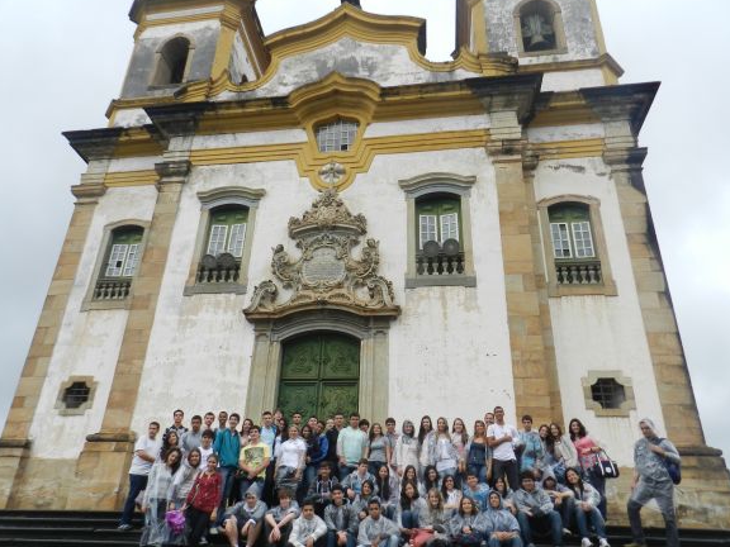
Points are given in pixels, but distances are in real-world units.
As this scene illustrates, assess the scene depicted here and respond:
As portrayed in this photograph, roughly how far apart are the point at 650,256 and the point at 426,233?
158 inches

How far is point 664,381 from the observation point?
371 inches

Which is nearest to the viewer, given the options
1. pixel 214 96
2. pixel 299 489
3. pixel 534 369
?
pixel 299 489

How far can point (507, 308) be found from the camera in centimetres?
991

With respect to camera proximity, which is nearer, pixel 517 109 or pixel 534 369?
pixel 534 369

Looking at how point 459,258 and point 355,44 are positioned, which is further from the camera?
point 355,44

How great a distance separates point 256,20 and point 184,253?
889 cm

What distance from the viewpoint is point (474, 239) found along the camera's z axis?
35.1 feet

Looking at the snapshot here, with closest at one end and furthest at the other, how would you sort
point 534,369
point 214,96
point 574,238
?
point 534,369
point 574,238
point 214,96

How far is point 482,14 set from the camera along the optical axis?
1448cm

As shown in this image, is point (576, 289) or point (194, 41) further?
point (194, 41)

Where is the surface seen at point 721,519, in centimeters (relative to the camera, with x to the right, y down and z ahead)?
(503, 348, 826)

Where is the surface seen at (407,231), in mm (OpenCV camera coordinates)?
(794, -794, 10998)

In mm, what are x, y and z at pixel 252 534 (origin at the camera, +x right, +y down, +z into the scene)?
(-1207, 2816, 6232)

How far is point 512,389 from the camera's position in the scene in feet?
30.3

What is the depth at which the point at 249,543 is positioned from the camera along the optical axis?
619 centimetres

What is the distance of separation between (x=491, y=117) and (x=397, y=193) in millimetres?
2492

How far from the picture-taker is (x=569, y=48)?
44.4 ft

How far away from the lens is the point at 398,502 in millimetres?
6566

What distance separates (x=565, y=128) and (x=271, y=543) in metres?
9.87

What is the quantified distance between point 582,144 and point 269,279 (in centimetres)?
678

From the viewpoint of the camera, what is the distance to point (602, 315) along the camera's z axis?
1014 cm

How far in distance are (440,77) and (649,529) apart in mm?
9238
